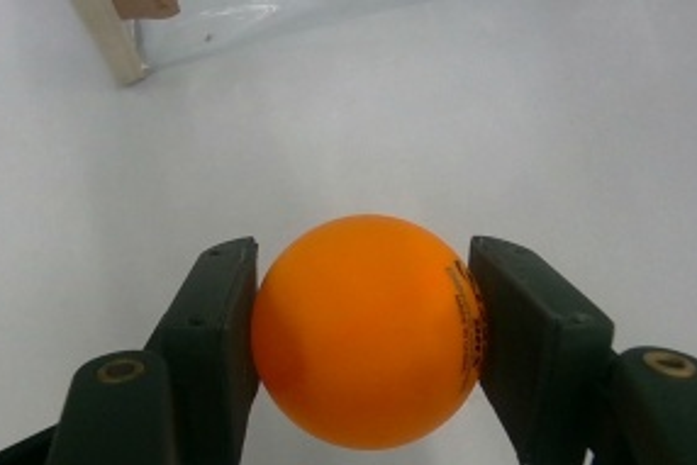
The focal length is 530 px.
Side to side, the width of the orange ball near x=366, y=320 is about 4.0 cm.
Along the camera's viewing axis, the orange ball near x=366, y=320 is 8.5 cm out.
